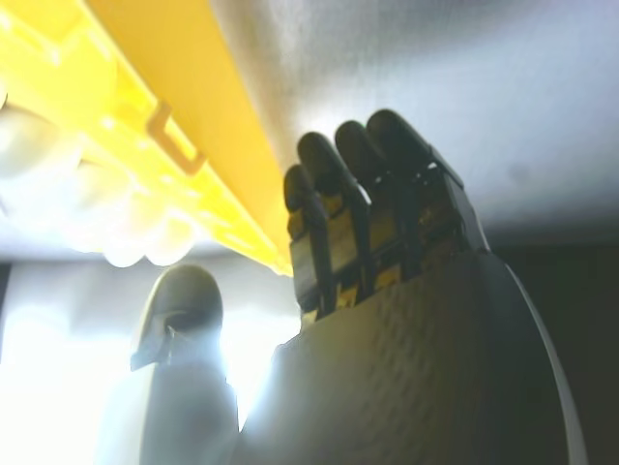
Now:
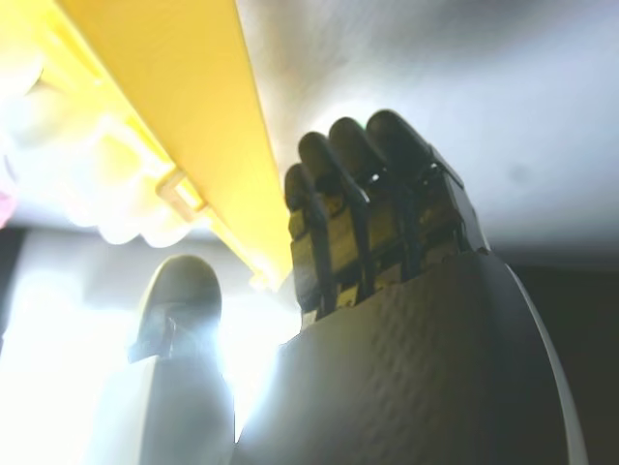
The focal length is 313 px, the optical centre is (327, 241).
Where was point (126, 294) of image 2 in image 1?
[116, 320]
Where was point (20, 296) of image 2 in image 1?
[11, 332]
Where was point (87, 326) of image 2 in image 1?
[80, 356]
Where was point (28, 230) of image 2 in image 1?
[13, 264]
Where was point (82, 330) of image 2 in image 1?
[75, 360]
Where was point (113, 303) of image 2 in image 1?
[104, 330]
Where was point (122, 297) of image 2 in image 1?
[113, 323]
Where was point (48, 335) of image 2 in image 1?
[42, 368]
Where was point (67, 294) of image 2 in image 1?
[57, 325]
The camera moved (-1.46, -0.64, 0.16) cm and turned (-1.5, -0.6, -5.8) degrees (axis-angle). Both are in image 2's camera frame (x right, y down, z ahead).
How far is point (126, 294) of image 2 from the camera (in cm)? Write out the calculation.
Same point in image 1: (116, 320)
Lens distortion: small
With the camera's turn undone = (116, 320) rotated by (1.5, 0.6, 5.8) degrees = (115, 290)
Shift in x = 115 - 126 = -11 px
Pixels from centre = 115 - 327 = -212 px
Depth = (focal length * move right - pixels from centre * move ahead) / shift = (313 * (-1.46) - (-212) * 0.16) / (-11) = (-456.98 - (-33.92)) / (-11) = -423.06 / (-11) = 38.5 cm
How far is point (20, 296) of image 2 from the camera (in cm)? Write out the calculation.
Same point in image 1: (11, 332)
Lens distortion: too large to triangulate
Depth: about 39.0 cm
